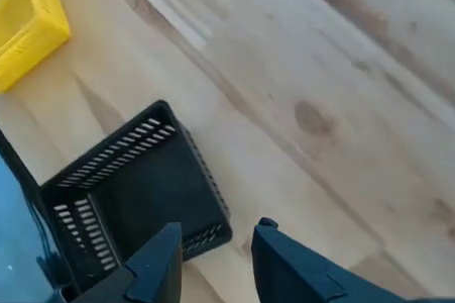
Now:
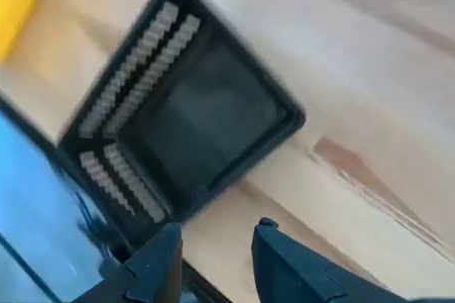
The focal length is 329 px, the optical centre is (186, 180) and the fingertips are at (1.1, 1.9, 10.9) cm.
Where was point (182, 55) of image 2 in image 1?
[152, 147]
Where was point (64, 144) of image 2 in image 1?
[43, 189]
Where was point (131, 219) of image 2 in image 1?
[83, 259]
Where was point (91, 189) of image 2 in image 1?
[54, 227]
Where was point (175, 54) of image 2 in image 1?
[148, 145]
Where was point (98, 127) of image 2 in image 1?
[75, 181]
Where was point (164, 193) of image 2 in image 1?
[118, 249]
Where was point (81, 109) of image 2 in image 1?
[65, 169]
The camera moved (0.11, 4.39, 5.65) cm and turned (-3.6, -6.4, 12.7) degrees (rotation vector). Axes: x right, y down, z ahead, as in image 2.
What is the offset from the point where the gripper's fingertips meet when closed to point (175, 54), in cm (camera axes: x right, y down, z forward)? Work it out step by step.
Same point in image 1: (148, 145)
Lens distortion: small
Without the rotation = (148, 145) rotated by (3.6, 6.4, -12.7) degrees = (175, 130)
Shift in y = 130 - 54 = 76 px
Pixels from centre = 130 - 180 = -50 px
Depth = (focal length · move down - pixels from centre · move ahead) / shift = (329 · 4.39 - (-50) · 5.65) / 76 = (1444.31 - (-282.5)) / 76 = 1726.81 / 76 = 22.7 cm
Right of the camera = (x - centre x) · depth / focal length = (175 - 186) · 22.7 / 329 = -0.8 cm
Down from the camera = (y - centre y) · depth / focal length = (54 - 180) · 22.7 / 329 = -8.7 cm
Offset = (right, down, depth) - fingertips = (-0.8, -8.7, 22.7) - (1.1, 1.9, 10.9) = (-1.9, -10.6, 11.8) cm
Between the fingers? no
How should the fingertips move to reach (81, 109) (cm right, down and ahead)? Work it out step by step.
Same point in image 1: (65, 169)
Lens distortion: small
Without the rotation = (65, 169) rotated by (3.6, 6.4, -12.7) degrees = (103, 171)
Shift in y = 171 - 109 = 62 px
Pixels from centre = 171 - 180 = -9 px
Depth = (focal length · move down - pixels from centre · move ahead) / shift = (329 · 4.39 - (-9) · 5.65) / 62 = (1444.31 - (-50.85)) / 62 = 1495.16 / 62 = 24.1 cm
Right of the camera = (x - centre x) · depth / focal length = (81 - 186) · 24.1 / 329 = -7.7 cm
Down from the camera = (y - centre y) · depth / focal length = (109 - 180) · 24.1 / 329 = -5.2 cm
Offset = (right, down, depth) - fingertips = (-7.7, -5.2, 24.1) - (1.1, 1.9, 10.9) = (-8.8, -7.1, 13.2) cm
Between the fingers? no
